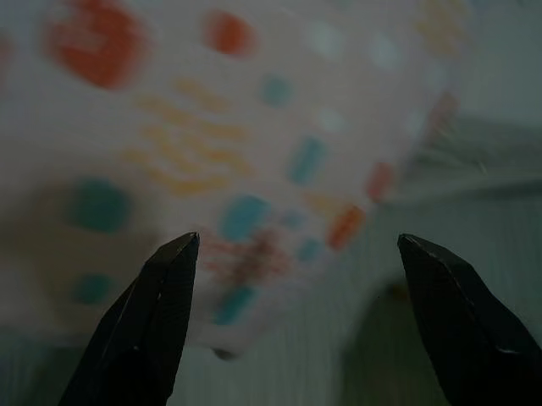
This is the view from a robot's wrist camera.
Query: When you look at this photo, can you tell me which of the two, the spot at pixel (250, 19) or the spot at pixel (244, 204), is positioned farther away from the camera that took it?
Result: spot at pixel (244, 204)
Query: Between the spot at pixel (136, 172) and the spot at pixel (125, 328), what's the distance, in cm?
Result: 11.2
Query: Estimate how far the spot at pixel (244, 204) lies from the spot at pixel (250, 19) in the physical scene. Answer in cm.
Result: 9.8
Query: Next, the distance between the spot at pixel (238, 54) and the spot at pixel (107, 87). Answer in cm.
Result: 6.3
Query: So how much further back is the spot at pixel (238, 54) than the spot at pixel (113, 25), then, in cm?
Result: 2.5
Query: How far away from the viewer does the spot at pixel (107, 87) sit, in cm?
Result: 15.1
